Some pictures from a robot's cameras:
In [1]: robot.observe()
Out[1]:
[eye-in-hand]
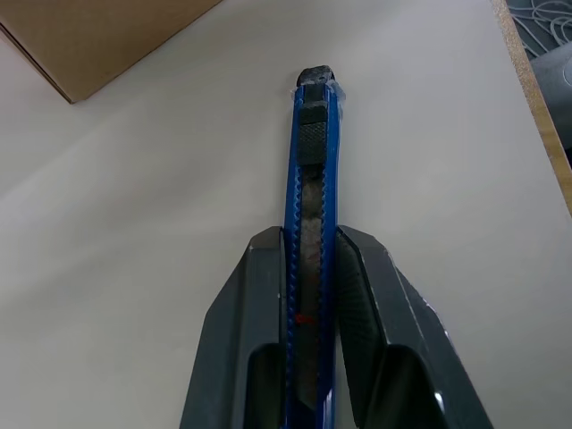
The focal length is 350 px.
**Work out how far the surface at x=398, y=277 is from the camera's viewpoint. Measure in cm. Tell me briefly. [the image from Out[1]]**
Around 7.0 cm.

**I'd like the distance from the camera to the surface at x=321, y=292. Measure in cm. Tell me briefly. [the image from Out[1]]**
Around 8.7 cm.

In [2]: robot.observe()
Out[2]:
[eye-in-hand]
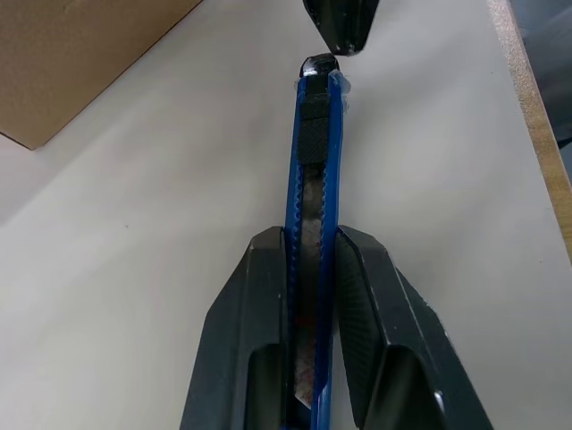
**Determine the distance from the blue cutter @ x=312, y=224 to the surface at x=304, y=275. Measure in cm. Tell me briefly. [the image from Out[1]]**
Roughly 1.5 cm in a straight line.

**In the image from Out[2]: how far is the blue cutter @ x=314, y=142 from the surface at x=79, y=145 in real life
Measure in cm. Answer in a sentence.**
I'd say 10.2 cm.

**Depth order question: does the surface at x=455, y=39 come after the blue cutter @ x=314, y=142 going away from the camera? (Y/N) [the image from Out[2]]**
Y

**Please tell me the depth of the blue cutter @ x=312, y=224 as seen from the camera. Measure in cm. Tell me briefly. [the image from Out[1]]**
Close to 9.5 cm.

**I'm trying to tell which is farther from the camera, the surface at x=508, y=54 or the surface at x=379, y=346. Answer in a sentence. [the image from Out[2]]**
The surface at x=508, y=54 is deeper.

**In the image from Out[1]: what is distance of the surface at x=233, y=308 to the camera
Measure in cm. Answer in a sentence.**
It's roughly 6.7 cm from the lens.

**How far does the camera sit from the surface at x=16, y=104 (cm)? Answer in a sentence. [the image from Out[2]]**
It's roughly 12.9 cm from the lens.

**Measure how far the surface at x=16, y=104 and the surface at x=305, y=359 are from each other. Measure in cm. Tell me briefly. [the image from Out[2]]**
Around 13.7 cm, point to point.

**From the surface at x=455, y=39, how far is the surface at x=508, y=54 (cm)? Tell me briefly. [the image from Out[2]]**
Somewhere around 1.8 cm.

